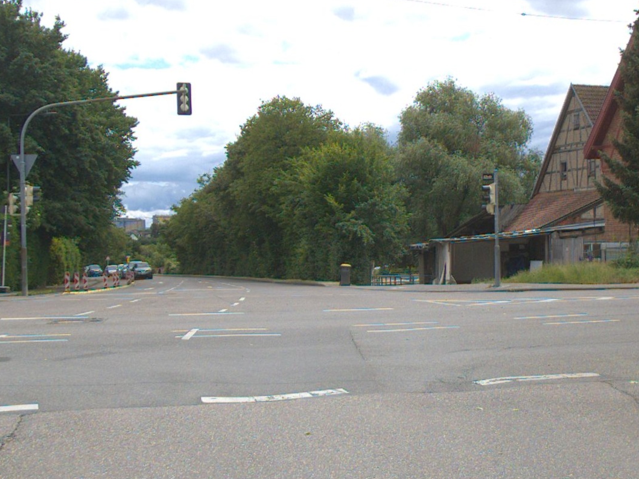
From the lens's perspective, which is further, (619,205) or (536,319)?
(619,205)

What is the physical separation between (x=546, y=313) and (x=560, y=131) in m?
43.9

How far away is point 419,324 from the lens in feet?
53.9

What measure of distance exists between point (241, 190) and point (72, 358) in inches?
2317

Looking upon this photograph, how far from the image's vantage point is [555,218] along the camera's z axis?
52.3 m

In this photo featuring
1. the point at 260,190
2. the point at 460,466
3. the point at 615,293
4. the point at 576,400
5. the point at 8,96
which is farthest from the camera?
the point at 260,190

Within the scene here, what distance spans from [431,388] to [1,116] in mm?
42267

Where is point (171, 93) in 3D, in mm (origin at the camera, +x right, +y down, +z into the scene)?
(-4711, -4450, 31696)

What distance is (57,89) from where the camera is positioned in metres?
49.3

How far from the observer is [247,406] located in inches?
354

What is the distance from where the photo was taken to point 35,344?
46.1 ft

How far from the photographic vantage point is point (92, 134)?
52.0 m

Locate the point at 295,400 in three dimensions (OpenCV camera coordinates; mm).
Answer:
(-226, 1479, 9408)

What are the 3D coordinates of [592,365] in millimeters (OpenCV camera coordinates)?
(3196, 1412, 11187)

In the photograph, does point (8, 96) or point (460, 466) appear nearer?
point (460, 466)

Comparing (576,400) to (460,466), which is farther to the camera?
(576,400)

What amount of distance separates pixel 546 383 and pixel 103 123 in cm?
4994

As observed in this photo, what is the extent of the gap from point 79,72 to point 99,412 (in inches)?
2123

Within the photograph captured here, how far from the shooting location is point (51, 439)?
25.2 ft

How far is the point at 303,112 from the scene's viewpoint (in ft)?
233

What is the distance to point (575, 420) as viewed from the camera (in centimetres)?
793

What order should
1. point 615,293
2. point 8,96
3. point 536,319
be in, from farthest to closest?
point 8,96
point 615,293
point 536,319

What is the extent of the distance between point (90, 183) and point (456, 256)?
19926mm
